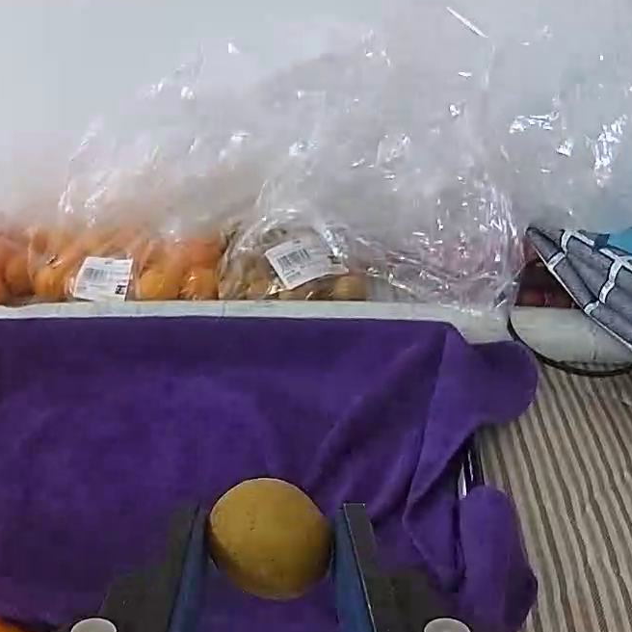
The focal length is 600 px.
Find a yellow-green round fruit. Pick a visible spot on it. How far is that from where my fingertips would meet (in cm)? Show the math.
Where the fingertips would meet: at (275, 532), depth ~ 12.9 cm
Yellow-green round fruit: at (266, 524), depth ~ 11.3 cm
Forward = object depth - fingertip depth = 11.3 - 12.9 = -1.6 cm
Right of the fingertips ~ -0.2 cm
Down from the fingertips ~ -0.6 cm
Straight-line distance = sqrt(forward**2 + right**2 + down**2) = sqrt((-1.6)**2 + (-0.2)**2 + (-0.6)**2) = 1.7 cm
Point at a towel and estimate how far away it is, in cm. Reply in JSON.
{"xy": [73, 434], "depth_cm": 34.5}
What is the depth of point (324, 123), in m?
0.426
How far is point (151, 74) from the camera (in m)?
0.456
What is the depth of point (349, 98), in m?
0.414
